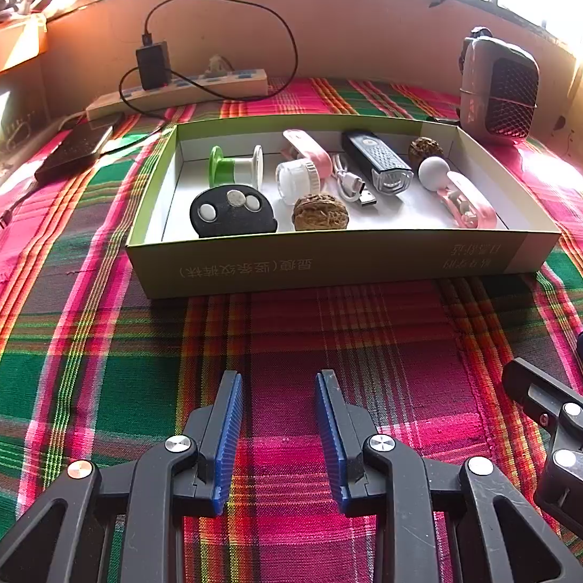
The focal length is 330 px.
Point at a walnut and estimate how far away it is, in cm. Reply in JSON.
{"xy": [321, 213], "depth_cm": 16.3}
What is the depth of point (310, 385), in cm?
12.9
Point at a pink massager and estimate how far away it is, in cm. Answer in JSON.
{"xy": [459, 194], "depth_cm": 18.3}
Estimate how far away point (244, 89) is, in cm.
36.3
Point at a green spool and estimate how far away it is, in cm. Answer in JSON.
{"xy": [232, 168], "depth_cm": 19.1}
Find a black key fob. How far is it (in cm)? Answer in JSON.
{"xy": [232, 213], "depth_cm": 16.8}
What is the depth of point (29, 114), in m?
0.362
